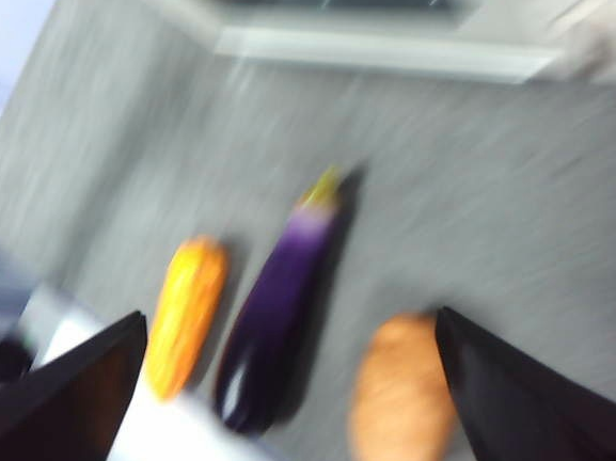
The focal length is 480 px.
Input: Does the eggplant located at [261, 349] sit on the left-hand side of the gripper in this picture?
A) Yes
B) No
Output: A) Yes
Input: Along the gripper's forward direction, how far do the fingertips have left to the eggplant located at [261, 349]?
A) 8.5 cm
B) 4.5 cm
C) 16.2 cm
Output: C) 16.2 cm
